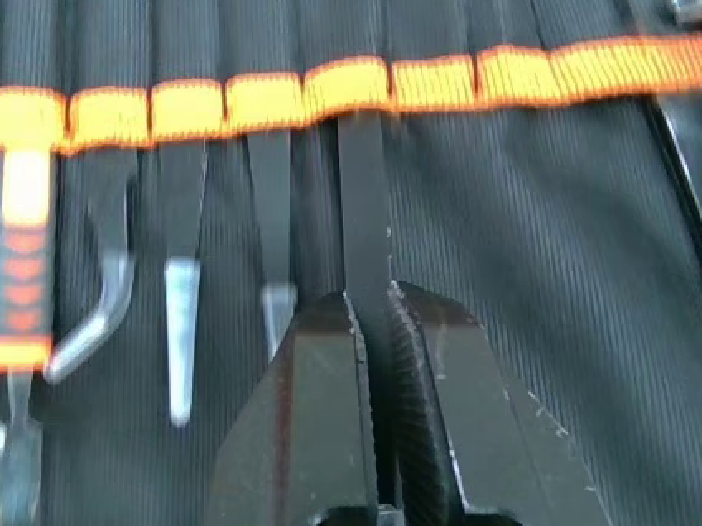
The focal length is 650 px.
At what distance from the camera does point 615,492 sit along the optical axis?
101 mm

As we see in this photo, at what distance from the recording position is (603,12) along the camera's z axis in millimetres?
118

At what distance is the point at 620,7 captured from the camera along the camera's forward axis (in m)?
0.119

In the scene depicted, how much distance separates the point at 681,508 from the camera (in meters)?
0.104

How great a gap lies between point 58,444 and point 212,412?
0.084 feet

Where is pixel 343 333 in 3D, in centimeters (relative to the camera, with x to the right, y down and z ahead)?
(-0.1, 0.8, 7.8)

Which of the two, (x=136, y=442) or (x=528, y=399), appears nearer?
(x=528, y=399)

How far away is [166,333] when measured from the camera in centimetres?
10.4

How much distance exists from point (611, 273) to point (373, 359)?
4.4 cm

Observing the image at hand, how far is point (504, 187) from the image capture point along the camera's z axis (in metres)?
0.111

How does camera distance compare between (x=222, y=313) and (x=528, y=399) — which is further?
(x=222, y=313)

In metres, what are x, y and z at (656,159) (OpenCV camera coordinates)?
(0.054, -0.018, 0.117)

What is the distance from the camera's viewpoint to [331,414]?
0.067 meters

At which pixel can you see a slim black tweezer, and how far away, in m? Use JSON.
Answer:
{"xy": [361, 202], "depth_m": 0.108}

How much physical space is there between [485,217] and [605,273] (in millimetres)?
22

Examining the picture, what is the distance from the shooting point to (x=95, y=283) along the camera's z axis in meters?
0.104

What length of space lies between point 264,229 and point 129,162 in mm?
25
